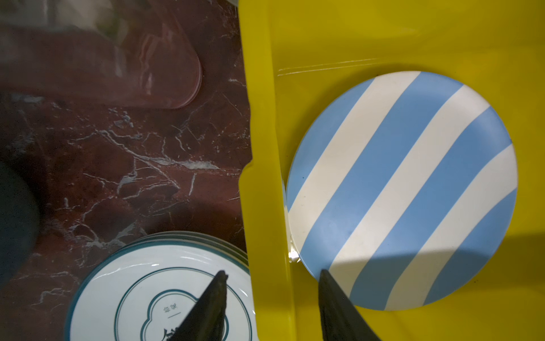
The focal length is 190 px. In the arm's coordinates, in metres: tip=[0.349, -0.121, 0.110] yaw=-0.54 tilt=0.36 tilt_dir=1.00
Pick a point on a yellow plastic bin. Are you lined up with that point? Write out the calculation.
Yellow plastic bin: at (492, 60)
Going straight down, the gripper lands at: (270, 279)
Error right in the picture ≈ 0.195 m
Error up in the picture ≈ 0.131 m
Picture right, in the arm's axes = (cos(yaw), sin(yaw)) = (cos(-0.54), sin(-0.54)) = (0.858, -0.514)
Picture up, in the arm's axes = (-sin(yaw), cos(yaw)) = (0.514, 0.858)
Move = error right × picture right + error up × picture up = 0.195 × (0.858, -0.514) + 0.131 × (0.514, 0.858) = (0.235, 0.012) m
Goal = tip + move = (0.349, -0.121) + (0.235, 0.012) = (0.584, -0.109) m
Length of the move = √(0.235² + 0.012²) = 0.235 m
Lined up (within 0.02 m)? 0.235 ≥ 0.02, so no
